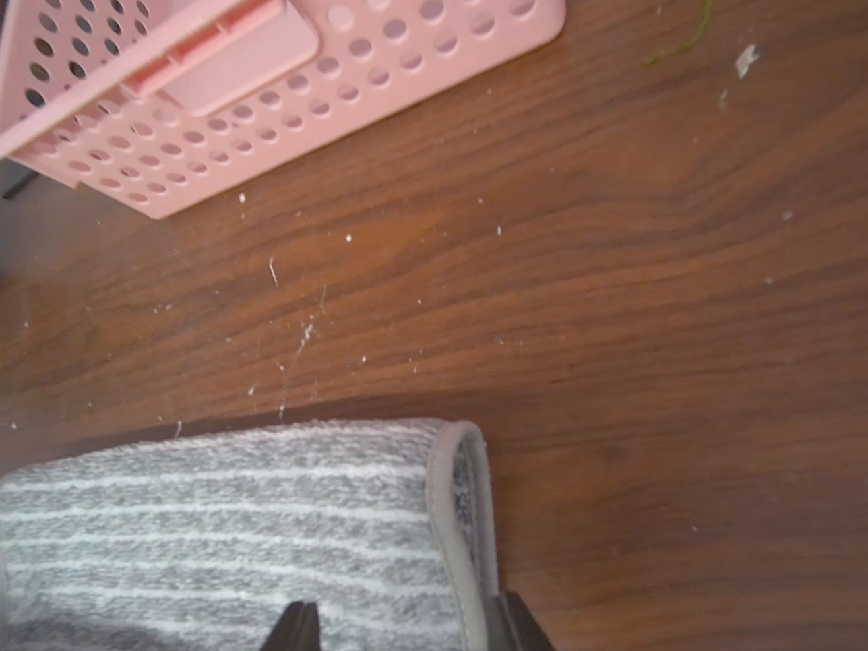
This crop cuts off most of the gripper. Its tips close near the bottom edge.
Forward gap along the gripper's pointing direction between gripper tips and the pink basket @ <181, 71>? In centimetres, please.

about 13.5 centimetres

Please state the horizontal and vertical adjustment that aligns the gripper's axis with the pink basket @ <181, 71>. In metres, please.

left: 0.075 metres, up: 0.104 metres

